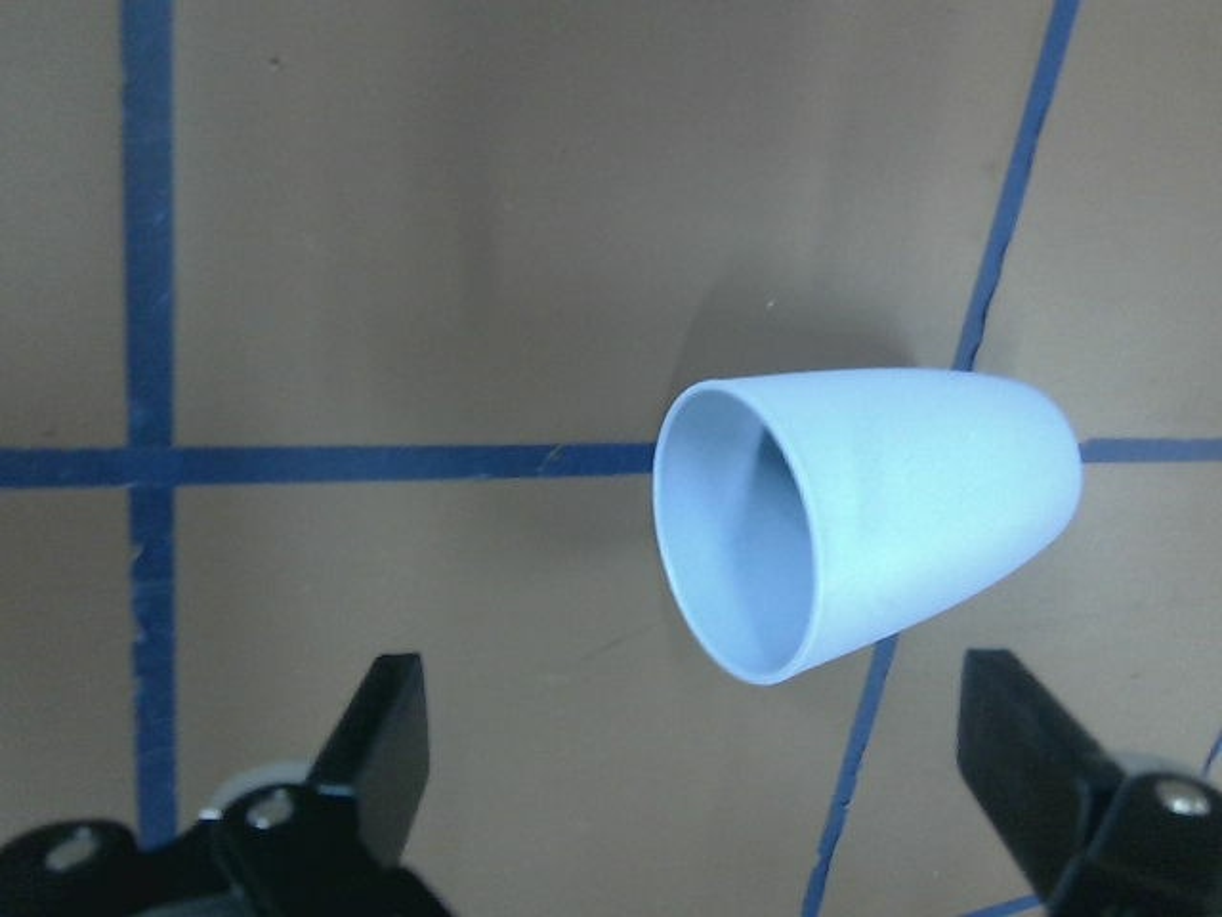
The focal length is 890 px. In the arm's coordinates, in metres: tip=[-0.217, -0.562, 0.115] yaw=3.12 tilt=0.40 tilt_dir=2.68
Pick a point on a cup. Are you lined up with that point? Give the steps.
Cup: at (860, 518)
Spot straight below the gripper: (541, 470)
Offset right in the picture ≈ 0.056 m
Offset up in the picture ≈ 0.006 m, ignoring height (the point only appears below the landing spot because of the viewpoint)
Picture right, in the arm's axes = (cos(yaw), sin(yaw)) = (cos(3.12), sin(3.12)) = (-1.000, 0.022)
Picture up, in the arm's axes = (-sin(yaw), cos(yaw)) = (-0.022, -1.000)
Move = offset right × picture right + offset up × picture up = 0.056 × (-1.000, 0.022) + 0.006 × (-0.022, -1.000) = (-0.056, -0.005) m
Goal = tip + move = (-0.217, -0.562) + (-0.056, -0.005) = (-0.273, -0.567) m
Length of the move = √((-0.056)² + (-0.005)²) = 0.056 m
Lined up (within 0.02 m)? 0.056 ≥ 0.02, so no
